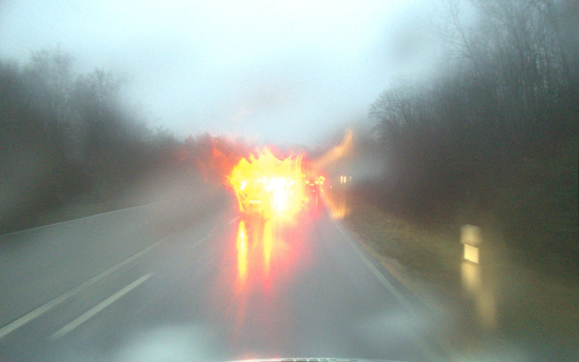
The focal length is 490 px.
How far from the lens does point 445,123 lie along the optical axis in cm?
2236

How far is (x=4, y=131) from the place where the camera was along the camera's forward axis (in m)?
23.2

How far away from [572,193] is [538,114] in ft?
33.4

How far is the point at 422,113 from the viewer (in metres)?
29.0

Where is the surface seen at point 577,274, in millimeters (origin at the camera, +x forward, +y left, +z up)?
(9593, -5585, -1815)

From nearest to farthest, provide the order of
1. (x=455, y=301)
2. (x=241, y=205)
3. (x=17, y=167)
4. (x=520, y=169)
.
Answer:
(x=455, y=301) < (x=520, y=169) < (x=241, y=205) < (x=17, y=167)

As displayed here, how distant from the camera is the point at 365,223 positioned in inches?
698

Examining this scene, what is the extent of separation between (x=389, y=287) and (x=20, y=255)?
687cm

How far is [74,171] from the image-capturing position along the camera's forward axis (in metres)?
31.8

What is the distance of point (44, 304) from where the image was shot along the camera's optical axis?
591 centimetres

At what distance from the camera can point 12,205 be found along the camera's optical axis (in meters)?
24.0

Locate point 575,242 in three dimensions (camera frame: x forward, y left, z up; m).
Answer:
(9.94, -5.74, -1.25)

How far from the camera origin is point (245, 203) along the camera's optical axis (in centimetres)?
2092

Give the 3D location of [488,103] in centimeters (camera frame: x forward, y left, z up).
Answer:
(2144, -856, 310)

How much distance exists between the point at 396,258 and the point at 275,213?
1109 centimetres

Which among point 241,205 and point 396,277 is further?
point 241,205

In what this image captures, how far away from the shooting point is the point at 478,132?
2107cm

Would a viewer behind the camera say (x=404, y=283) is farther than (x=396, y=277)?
No

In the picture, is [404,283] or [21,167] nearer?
[404,283]

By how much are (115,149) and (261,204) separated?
2466 cm

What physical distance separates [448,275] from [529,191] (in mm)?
6807

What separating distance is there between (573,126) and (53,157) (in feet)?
85.3

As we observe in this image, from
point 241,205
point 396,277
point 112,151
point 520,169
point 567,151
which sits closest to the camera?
point 396,277
